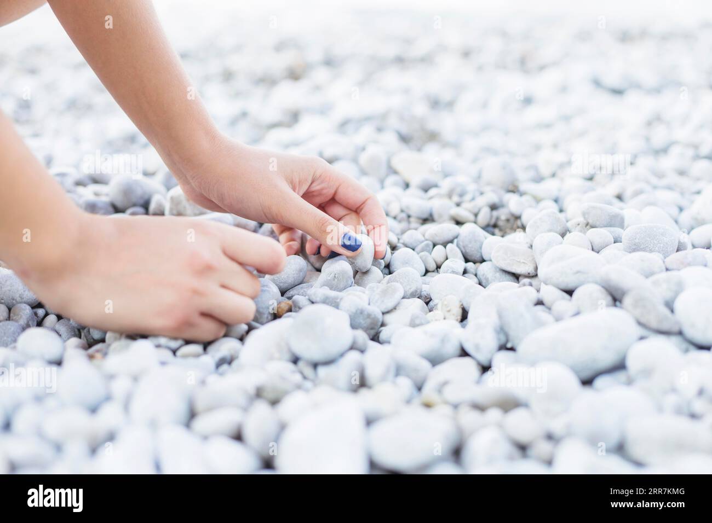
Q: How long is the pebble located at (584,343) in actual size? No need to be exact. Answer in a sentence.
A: At full length, the pebble located at (584,343) measures close to 8 centimeters.
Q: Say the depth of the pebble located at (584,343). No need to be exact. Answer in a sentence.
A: From the lens, the pebble located at (584,343) is about 53 centimeters away.
